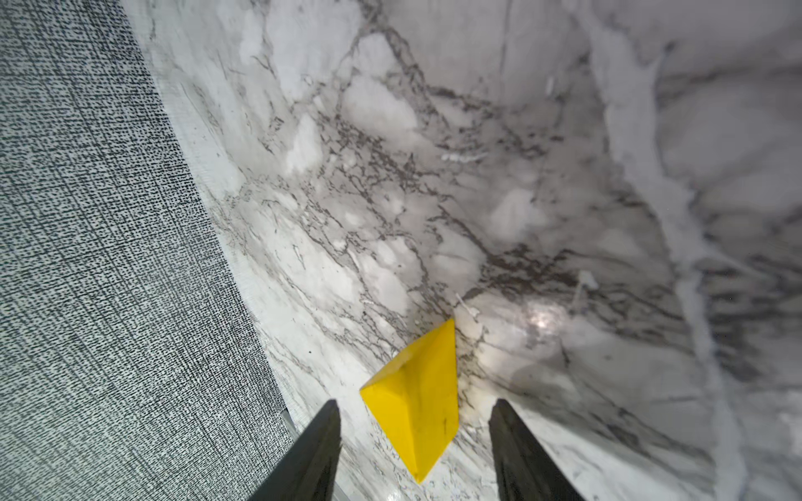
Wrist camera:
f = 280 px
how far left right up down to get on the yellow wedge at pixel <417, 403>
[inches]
0.1 in right and 0.1 in up, roughly.
